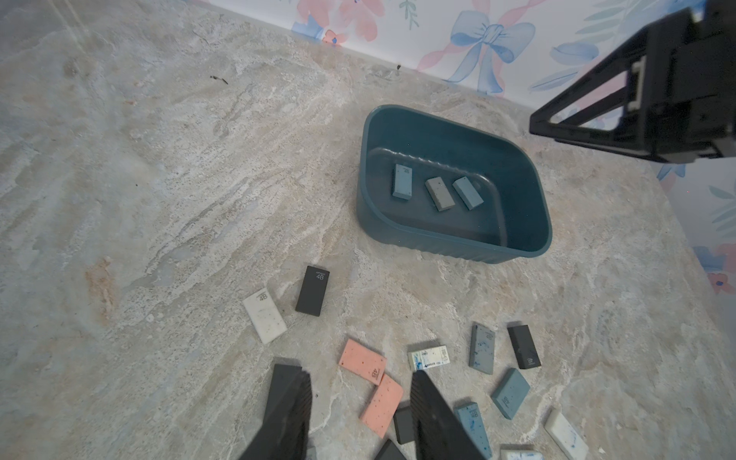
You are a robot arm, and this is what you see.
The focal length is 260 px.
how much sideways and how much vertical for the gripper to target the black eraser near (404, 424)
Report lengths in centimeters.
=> 4 centimetres right, 17 centimetres down
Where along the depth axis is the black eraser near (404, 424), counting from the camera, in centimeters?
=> 24 centimetres
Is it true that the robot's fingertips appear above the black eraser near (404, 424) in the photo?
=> yes
